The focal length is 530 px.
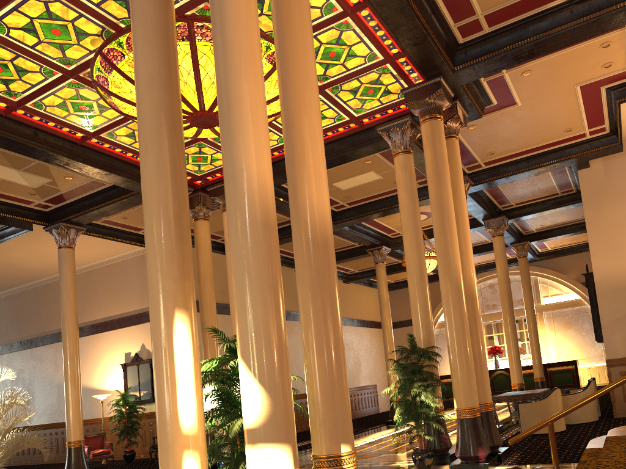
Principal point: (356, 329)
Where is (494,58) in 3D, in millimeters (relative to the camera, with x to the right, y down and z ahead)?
(1980, -3931, 7725)

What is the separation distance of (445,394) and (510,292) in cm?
778

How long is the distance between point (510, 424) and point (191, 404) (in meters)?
10.9

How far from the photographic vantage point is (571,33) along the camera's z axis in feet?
24.1

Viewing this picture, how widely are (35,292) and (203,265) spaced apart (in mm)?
10759

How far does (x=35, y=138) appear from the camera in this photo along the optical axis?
341 inches

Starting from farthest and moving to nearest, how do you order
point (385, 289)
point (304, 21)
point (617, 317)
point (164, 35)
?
point (385, 289), point (617, 317), point (304, 21), point (164, 35)

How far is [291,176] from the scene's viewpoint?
4.49 metres

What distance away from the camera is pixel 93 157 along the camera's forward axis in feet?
31.5

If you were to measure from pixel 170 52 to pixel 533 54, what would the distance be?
18.4 feet

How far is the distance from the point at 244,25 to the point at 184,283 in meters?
1.91

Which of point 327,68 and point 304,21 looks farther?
point 327,68

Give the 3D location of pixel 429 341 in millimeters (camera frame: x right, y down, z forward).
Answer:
(1257, 212, 8933)

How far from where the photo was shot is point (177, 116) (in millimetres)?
4237

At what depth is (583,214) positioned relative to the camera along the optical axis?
17858 mm

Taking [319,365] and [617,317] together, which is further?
[617,317]

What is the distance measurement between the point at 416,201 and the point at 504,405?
512 inches

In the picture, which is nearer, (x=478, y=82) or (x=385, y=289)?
(x=478, y=82)

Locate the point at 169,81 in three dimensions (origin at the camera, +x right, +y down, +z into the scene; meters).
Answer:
(-1.50, -1.96, 4.21)

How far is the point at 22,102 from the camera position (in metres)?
7.86

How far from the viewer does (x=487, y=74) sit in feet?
26.6

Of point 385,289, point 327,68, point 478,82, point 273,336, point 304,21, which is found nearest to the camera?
point 273,336

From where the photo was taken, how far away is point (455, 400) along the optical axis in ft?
25.7
